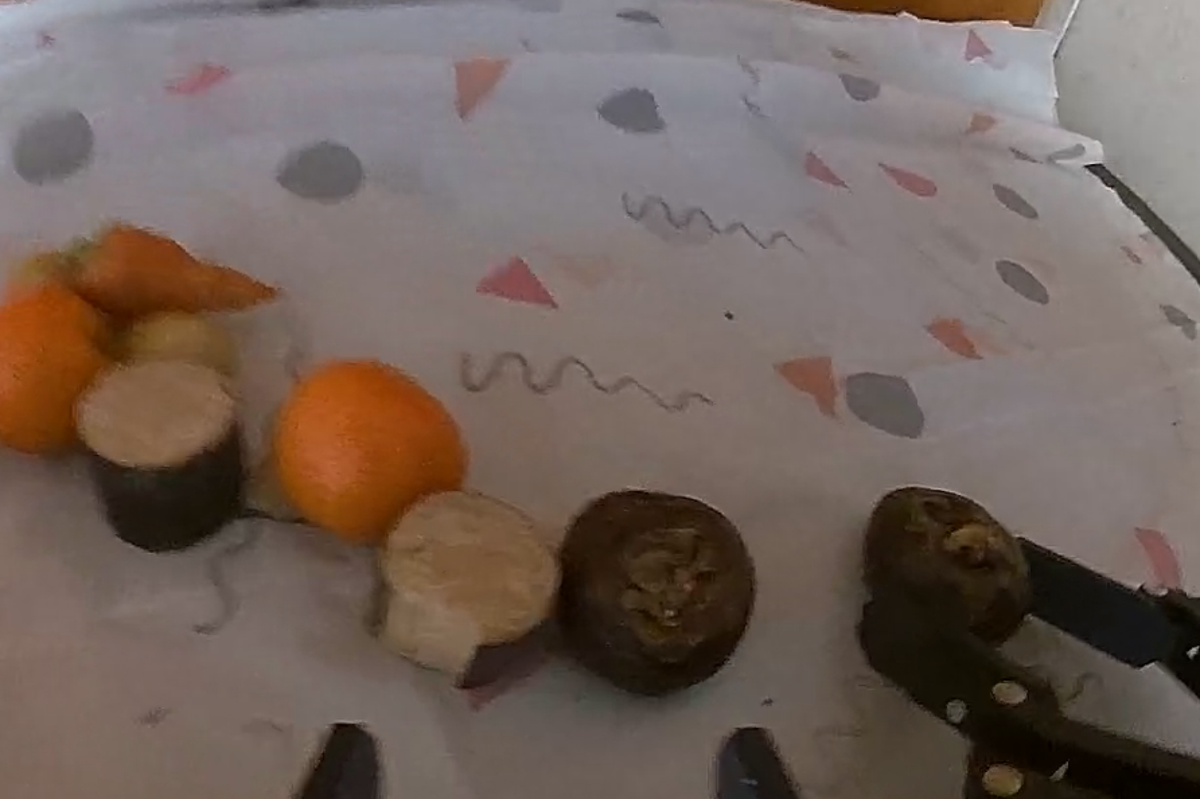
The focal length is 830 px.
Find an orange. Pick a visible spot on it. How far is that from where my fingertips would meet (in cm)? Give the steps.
Where the fingertips would meet: pixel (542, 739), depth ≈ 13.1 cm
Orange: pixel (367, 445), depth ≈ 15.5 cm
Ahead = object depth - fingertip depth = 15.5 - 13.1 = 2.4 cm
Right of the fingertips ≈ -3.3 cm
Down from the fingertips ≈ -5.0 cm
Distance = sqrt(ahead^2 + right^2 + down^2) = sqrt(2.4^2 + (-3.3)^2 + (-5.0)^2) = 6.5 cm
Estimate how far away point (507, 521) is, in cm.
15.7
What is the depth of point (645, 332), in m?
0.239
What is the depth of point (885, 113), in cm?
36.4
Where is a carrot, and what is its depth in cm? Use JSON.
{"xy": [136, 276], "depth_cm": 16.9}
